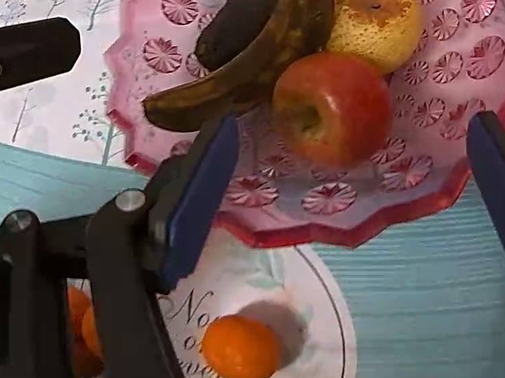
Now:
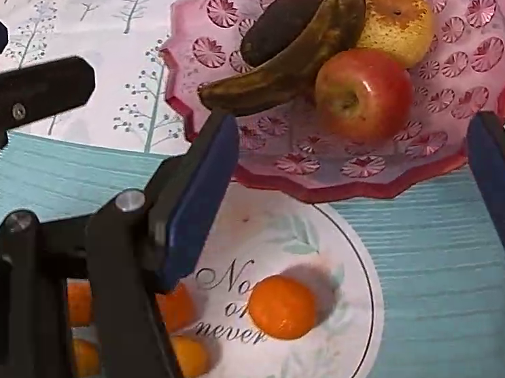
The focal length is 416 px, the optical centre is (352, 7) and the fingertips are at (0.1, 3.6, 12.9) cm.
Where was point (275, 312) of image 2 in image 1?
[232, 355]
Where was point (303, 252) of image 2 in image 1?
[267, 286]
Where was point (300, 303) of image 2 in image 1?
[260, 345]
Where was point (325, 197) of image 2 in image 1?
[276, 242]
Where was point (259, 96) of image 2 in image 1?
[213, 109]
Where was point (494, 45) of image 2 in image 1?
[494, 46]
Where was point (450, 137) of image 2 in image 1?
[437, 161]
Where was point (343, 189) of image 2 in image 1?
[298, 232]
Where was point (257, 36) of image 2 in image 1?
[213, 36]
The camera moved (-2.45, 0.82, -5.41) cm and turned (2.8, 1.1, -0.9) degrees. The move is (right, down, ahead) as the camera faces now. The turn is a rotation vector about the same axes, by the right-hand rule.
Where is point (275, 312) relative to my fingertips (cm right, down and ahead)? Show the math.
Same point in image 1: (232, 355)
Lens distortion: too large to triangulate
Estimated depth ≈ 19.6 cm
Right of the camera ≈ -4.6 cm
Down from the camera ≈ 18.2 cm
Offset = (right, down, depth) − fingertips = (-4.6, 18.2, 19.6) − (0.1, 3.6, 12.9) = (-4.7, 14.6, 6.7) cm
Between the fingers? no
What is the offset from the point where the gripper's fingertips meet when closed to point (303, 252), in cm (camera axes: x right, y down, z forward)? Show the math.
Same point in image 1: (267, 286)
Lens distortion: too large to triangulate
Estimated depth ≈ 25.2 cm
Right of the camera ≈ -3.4 cm
Down from the camera ≈ 17.0 cm
Offset = (right, down, depth) − fingertips = (-3.4, 17.0, 25.2) − (0.1, 3.6, 12.9) = (-3.5, 13.4, 12.3) cm
Between the fingers? no
